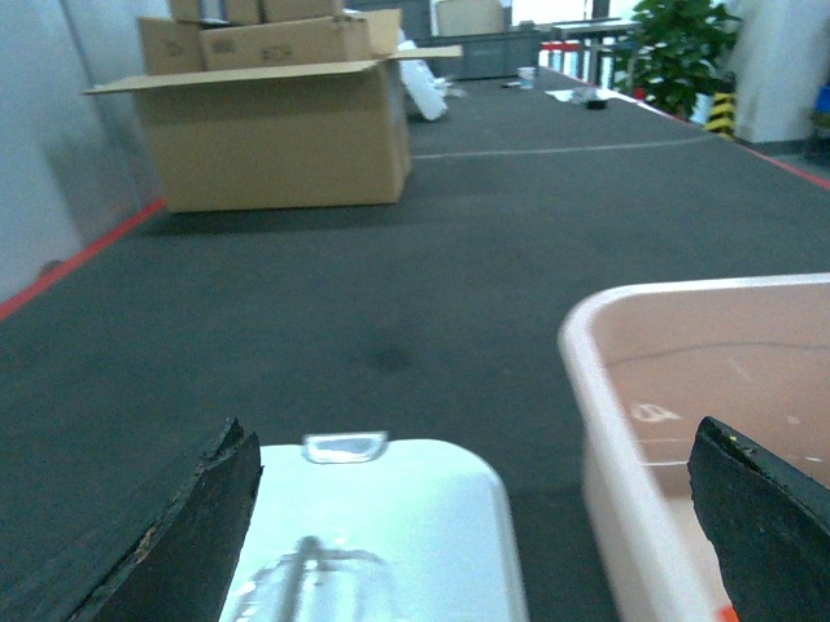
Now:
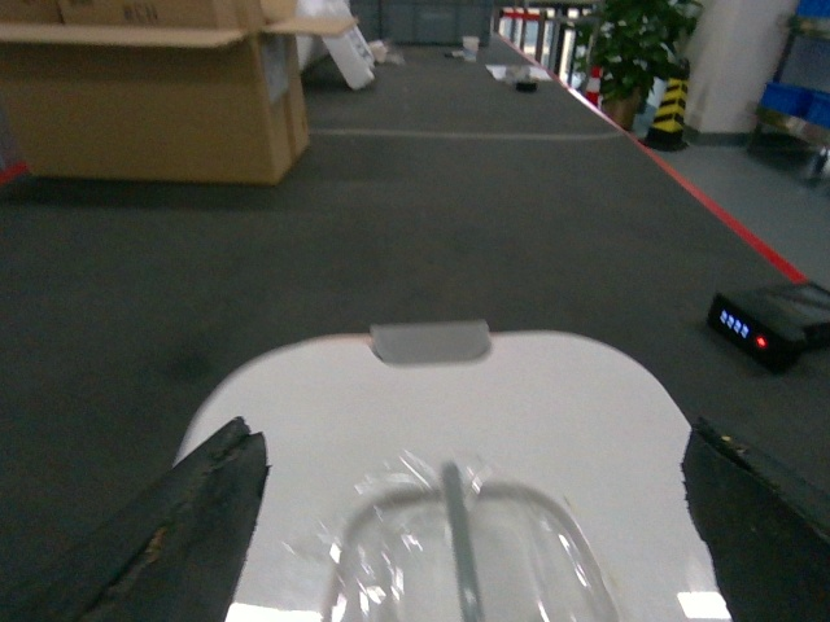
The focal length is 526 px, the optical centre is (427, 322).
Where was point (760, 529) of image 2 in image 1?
on the gripper
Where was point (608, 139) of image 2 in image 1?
[702, 141]
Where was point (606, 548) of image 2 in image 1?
out of view
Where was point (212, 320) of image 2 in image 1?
[391, 319]
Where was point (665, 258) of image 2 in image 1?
[815, 238]
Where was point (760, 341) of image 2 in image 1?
out of view
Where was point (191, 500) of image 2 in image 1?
on the gripper
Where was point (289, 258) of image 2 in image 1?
[439, 263]
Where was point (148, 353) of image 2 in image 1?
[344, 349]
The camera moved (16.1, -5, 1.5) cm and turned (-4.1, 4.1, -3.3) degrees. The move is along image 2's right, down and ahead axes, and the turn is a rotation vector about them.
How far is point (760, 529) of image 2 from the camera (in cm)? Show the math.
Match in image 1: it moves with the camera, so can't triangulate
Depth by eye ~ 8.0 cm
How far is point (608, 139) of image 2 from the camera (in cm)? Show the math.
Match in image 1: (702, 141)
Lens distortion: small
With the camera's turn undone = (702, 141) rotated by (4.1, -4.1, 3.3) degrees = (673, 120)
Parallax in x = 673 - 608 = 65 px
Pixels from centre = 673 - 427 = 246 px
Depth = (focal length * move right - pixels from centre * move ahead) / parallax = (526 * 16.1 - 246 * 1.5) / 65 = (8468.6 - 369) / 65 = 8099.6 / 65 = 124.6 cm
